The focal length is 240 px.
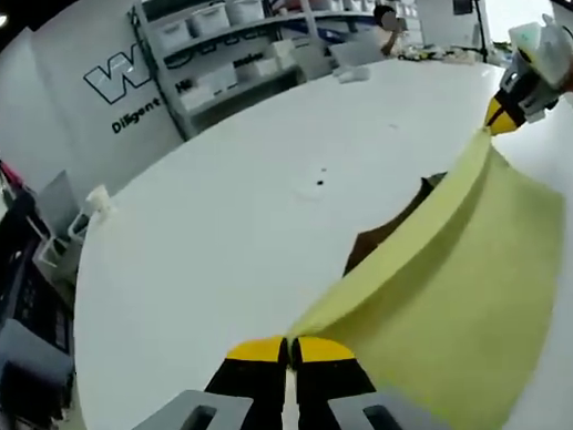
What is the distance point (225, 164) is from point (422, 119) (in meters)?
0.428

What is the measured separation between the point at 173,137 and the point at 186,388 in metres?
2.371

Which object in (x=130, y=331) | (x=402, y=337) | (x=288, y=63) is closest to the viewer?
(x=402, y=337)

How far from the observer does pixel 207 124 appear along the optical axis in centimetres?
213.7

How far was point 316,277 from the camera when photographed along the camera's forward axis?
218 millimetres

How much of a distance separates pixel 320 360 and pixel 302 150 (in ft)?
1.263

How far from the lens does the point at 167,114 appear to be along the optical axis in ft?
6.419

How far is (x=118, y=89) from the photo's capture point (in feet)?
5.062

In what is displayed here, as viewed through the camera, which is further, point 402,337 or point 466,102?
point 466,102

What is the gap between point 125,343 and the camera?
21.2cm

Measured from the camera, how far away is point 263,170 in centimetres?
40.3

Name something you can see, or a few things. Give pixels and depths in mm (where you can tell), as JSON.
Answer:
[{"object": "white table", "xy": [234, 219], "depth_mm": 322}, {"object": "brown template", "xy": [395, 225]}, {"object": "pale yellow garment", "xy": [456, 275]}]

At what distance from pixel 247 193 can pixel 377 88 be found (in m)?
0.584

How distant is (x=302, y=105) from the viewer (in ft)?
2.116

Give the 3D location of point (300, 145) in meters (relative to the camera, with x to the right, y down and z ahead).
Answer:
(0.027, -0.132, 0.436)

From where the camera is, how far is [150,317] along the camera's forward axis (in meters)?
0.234

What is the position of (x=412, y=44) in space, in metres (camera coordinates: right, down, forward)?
(0.794, -1.120, 1.058)

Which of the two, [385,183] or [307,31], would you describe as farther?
[307,31]
